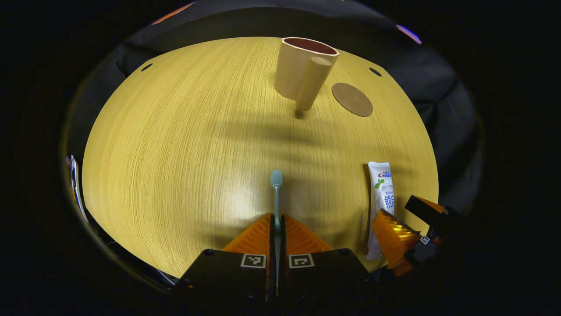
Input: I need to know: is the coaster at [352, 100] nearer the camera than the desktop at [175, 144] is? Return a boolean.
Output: false
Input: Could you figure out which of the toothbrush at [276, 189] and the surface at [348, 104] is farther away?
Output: the surface at [348, 104]
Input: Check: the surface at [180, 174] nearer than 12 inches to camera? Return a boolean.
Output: true
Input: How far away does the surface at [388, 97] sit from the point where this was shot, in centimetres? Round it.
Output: 25 centimetres
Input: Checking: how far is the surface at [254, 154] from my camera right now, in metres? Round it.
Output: 0.16 metres
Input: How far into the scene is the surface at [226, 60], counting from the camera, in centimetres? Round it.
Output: 22 centimetres
